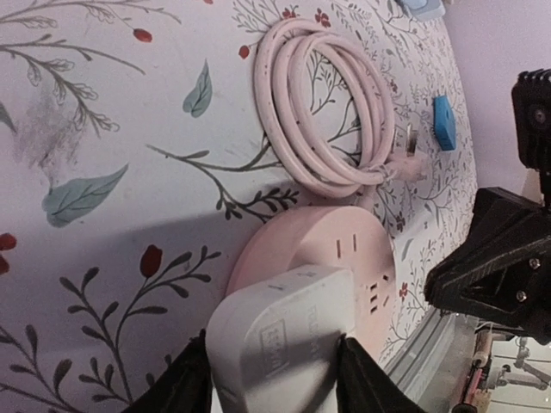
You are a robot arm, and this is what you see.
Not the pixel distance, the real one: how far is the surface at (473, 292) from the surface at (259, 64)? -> 16.3cm
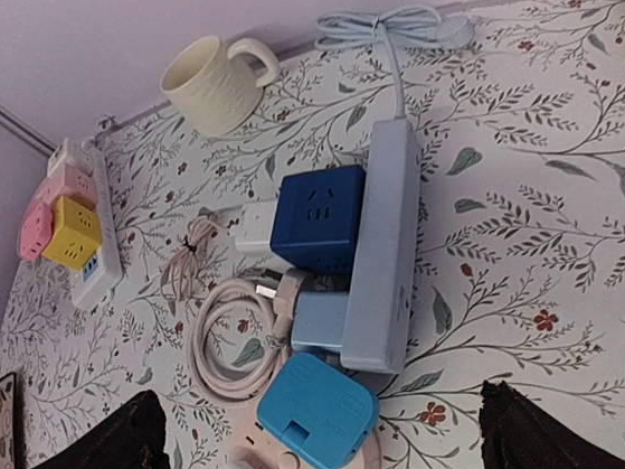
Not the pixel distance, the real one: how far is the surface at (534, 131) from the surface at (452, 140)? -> 6.8cm
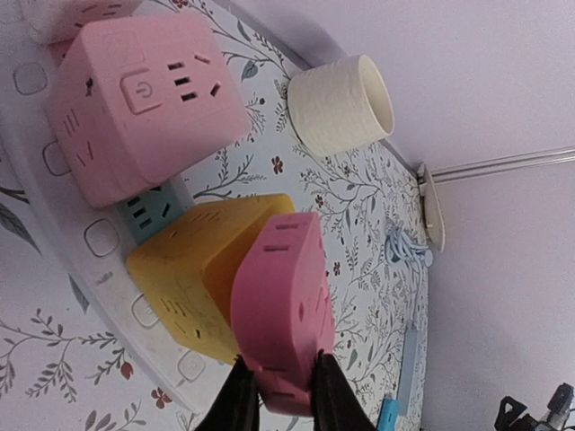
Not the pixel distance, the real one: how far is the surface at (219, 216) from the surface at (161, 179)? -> 4.4cm
